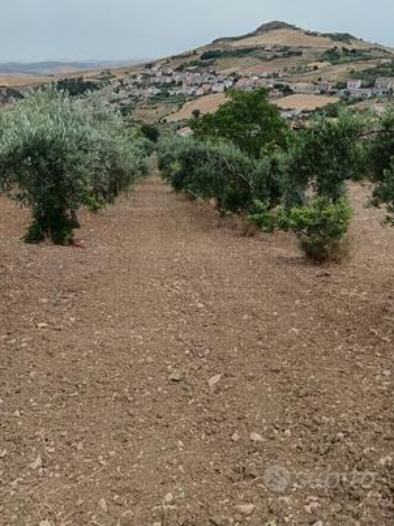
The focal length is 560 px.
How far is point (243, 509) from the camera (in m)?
4.559
